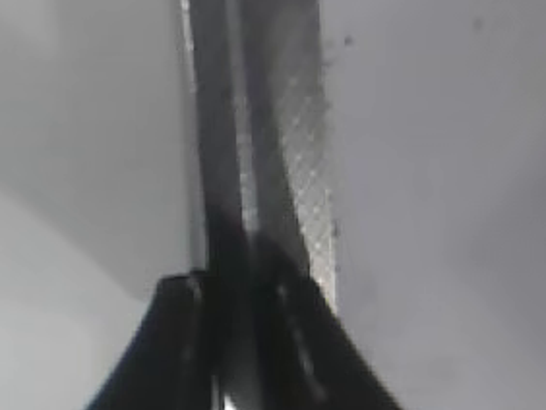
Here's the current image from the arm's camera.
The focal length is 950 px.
### Which object, the spot at <310, 405> or the frame strip at <258, 10>, has more distance to the camera?
the frame strip at <258, 10>

### Give me the range from the camera to the spot at <457, 337>.
6.3 in

### Tell me the distance from the camera to the spot at <159, 101>.
5.3 in

